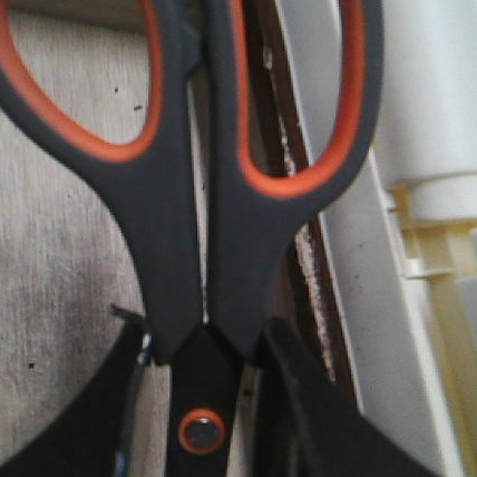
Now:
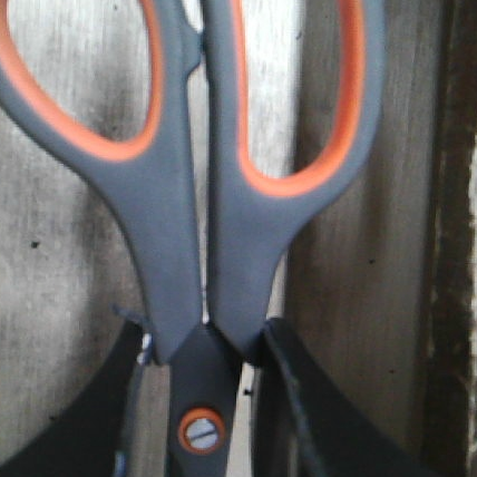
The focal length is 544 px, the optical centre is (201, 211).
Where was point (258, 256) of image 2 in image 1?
moved
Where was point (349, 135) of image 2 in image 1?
moved
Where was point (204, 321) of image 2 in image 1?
moved
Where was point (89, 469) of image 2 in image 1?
on the gripper
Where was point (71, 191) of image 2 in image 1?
[54, 322]
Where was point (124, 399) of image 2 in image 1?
on the gripper
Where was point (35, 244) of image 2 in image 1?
[33, 366]
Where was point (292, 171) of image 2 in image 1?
hidden
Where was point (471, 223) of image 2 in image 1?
[305, 281]
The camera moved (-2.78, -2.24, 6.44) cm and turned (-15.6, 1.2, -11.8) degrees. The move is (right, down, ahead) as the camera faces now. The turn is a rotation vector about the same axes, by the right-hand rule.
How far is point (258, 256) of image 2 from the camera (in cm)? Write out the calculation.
Match in image 1: it moved, so can't triangulate
Depth by eye ≈ 9.7 cm
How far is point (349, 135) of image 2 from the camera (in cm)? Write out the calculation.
Match in image 1: it moved, so can't triangulate
Depth by eye ≈ 9.2 cm
